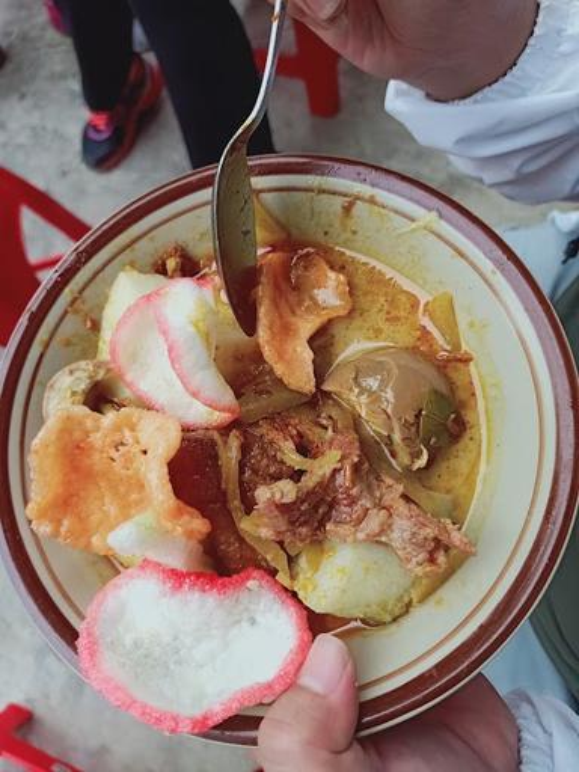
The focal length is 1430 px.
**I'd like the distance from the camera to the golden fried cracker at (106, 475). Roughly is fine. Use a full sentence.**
Measured from the camera, the golden fried cracker at (106, 475) is 0.46 metres away.

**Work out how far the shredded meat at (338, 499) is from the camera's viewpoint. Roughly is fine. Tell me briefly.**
The shredded meat at (338, 499) sits 0.46 metres from the camera.

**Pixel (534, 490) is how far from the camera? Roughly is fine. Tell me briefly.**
The camera is separated from pixel (534, 490) by 0.46 metres.

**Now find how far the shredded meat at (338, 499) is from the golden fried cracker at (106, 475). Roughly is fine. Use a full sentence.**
The actual distance between the golden fried cracker at (106, 475) and the shredded meat at (338, 499) is close to 0.07 metres.

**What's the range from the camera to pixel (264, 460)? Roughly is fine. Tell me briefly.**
Pixel (264, 460) appears at a camera distance of 0.47 metres.

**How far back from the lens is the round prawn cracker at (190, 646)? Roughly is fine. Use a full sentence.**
The distance from the camera to the round prawn cracker at (190, 646) comes out to 0.44 metres.

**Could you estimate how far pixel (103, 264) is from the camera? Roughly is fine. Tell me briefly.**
From the lens, pixel (103, 264) is about 0.49 metres away.

